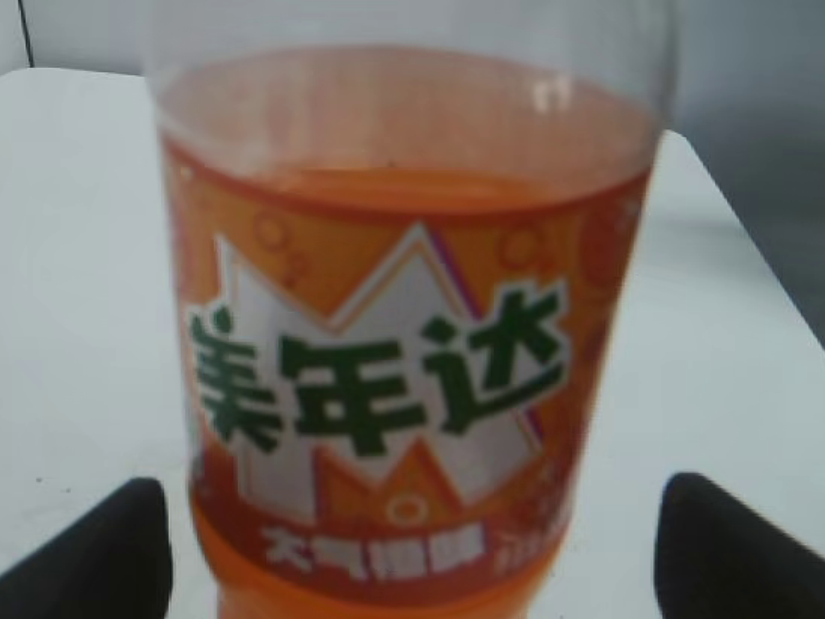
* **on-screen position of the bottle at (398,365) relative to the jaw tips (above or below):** above
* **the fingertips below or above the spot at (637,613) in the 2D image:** above
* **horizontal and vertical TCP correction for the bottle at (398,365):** 0 cm to the left; 4 cm up
